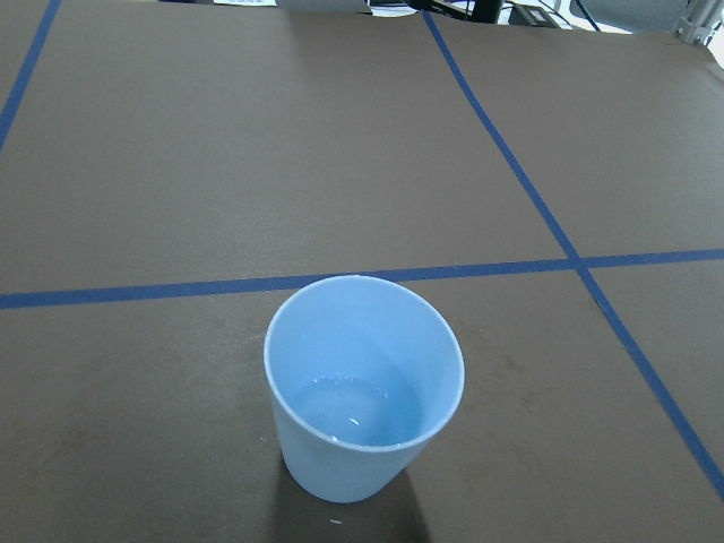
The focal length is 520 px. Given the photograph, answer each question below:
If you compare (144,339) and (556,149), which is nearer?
(144,339)

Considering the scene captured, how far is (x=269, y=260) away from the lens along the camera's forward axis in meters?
0.334

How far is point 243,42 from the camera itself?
0.523 meters

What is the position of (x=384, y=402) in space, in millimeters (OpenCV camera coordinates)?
(11, 66, 260)

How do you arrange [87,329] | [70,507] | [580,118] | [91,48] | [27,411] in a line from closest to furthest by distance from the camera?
[70,507] → [27,411] → [87,329] → [91,48] → [580,118]

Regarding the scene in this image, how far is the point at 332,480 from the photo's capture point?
0.207 m

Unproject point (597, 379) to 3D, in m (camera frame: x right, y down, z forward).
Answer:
(0.141, 0.066, 0.312)

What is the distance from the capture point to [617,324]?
1.128 ft

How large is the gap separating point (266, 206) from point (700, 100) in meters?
0.531

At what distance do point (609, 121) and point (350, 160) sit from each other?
0.948 ft

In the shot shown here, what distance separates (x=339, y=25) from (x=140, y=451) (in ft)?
1.635

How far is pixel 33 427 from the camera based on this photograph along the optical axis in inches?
9.58

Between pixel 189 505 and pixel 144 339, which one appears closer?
pixel 189 505

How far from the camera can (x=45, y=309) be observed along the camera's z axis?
0.939 ft

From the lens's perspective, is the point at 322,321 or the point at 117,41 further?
the point at 117,41

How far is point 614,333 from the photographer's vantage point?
338mm

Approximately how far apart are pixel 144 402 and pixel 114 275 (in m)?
0.088

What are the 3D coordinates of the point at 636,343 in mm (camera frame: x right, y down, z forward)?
(176, 48, 336)

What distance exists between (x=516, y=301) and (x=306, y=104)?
25.6 centimetres

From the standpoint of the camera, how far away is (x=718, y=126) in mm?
560

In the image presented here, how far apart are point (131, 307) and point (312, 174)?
0.168 meters

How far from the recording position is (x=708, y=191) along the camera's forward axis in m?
0.470

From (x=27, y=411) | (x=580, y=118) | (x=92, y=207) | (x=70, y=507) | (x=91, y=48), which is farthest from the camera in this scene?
(x=580, y=118)
